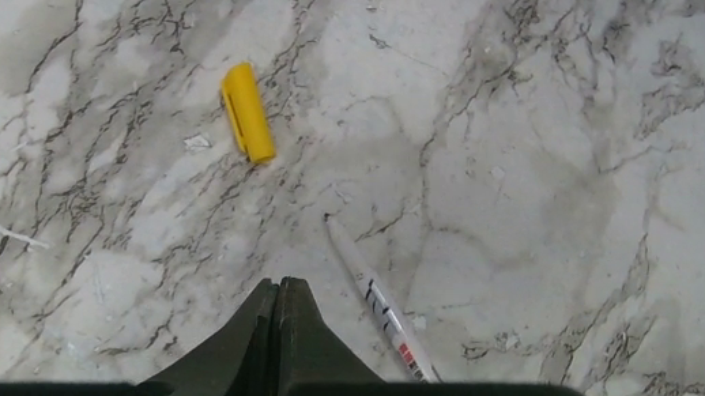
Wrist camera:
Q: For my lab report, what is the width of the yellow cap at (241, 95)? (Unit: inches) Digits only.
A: 0.6
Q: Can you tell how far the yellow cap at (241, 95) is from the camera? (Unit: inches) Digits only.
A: 8.7
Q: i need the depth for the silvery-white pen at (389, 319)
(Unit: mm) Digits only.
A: 224
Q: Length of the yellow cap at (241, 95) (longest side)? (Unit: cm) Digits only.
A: 4.2
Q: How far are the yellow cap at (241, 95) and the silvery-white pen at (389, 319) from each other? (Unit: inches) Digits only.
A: 4.4
